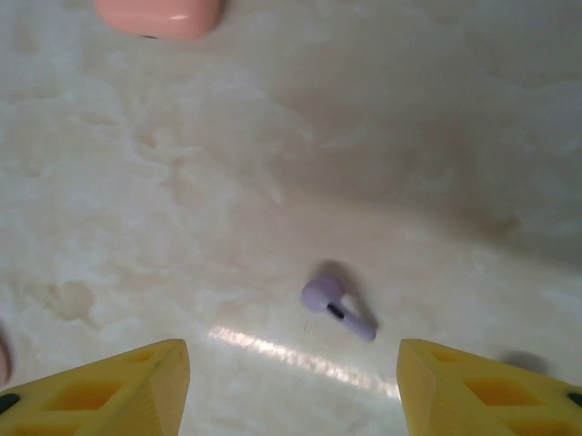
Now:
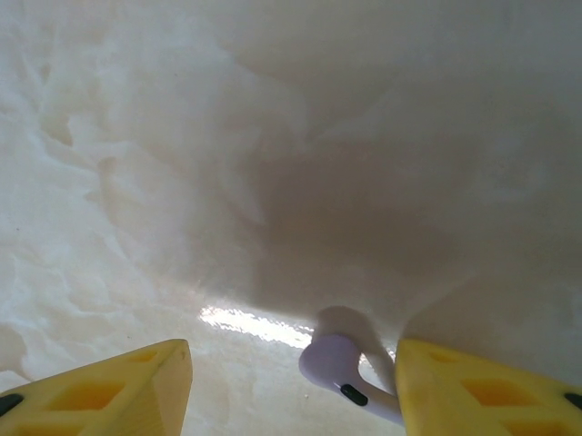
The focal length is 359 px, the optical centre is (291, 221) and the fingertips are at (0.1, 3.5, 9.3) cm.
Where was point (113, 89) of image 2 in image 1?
[188, 112]
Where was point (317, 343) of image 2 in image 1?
[313, 281]
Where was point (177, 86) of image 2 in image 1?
[231, 112]
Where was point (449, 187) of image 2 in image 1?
[398, 179]
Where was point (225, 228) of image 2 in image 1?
[255, 206]
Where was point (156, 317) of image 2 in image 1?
[201, 271]
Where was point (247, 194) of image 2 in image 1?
[273, 183]
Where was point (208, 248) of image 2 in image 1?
[243, 220]
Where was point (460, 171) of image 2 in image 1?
[405, 169]
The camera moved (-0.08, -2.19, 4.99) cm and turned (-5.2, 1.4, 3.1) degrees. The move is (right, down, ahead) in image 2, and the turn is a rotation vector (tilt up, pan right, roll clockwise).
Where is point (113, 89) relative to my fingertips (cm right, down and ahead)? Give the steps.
Match in image 1: (188, 112)
Lens distortion: small
Without the rotation = (188, 112) rotated by (5.2, -1.4, -3.1) degrees = (168, 81)
Parallax in x = 168 − 113 = 55 px
Pixels from centre = 168 − 291 = -123 px
Depth = (focal length × move right − pixels from centre × move ahead) ÷ parallax = (359 × (-0.08) − (-123) × 4.99) ÷ 55 = (-28.72 − (-613.77)) ÷ 55 = 585.05 ÷ 55 = 10.6 cm
Right of the camera = (x − centre x) × depth ÷ focal length = (113 − 291) × 10.6 ÷ 359 = -5.3 cm
Down from the camera = (y − centre y) × depth ÷ focal length = (89 − 221) × 10.6 ÷ 359 = -3.9 cm
Offset = (right, down, depth) − fingertips = (-5.3, -3.9, 10.6) − (0.1, 3.5, 9.3) = (-5.4, -7.4, 1.3) cm
Would closing now pinch that exact spot? no
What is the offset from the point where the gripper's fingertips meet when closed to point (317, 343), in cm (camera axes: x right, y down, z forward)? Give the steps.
Match in image 1: (313, 281)
Lens distortion: small
Without the rotation = (313, 281) rotated by (5.2, -1.4, -3.1) degrees = (306, 247)
Parallax in y = 247 − 343 = -96 px
Pixels from centre = 247 − 221 = 26 px
Depth = (focal length × move down − pixels from centre × move ahead) ÷ parallax = (359 × (-2.19) − 26 × 4.99) ÷ (-96) = (-786.21 − 129.74) ÷ (-96) = -915.95 ÷ (-96) = 9.5 cm
Right of the camera = (x − centre x) × depth ÷ focal length = (317 − 291) × 9.5 ÷ 359 = 0.7 cm
Down from the camera = (y − centre y) × depth ÷ focal length = (343 − 221) × 9.5 ÷ 359 = 3.2 cm
Offset = (right, down, depth) − fingertips = (0.7, 3.2, 9.5) − (0.1, 3.5, 9.3) = (0.6, -0.3, 0.2) cm
Would closing now pinch that exact spot? yes
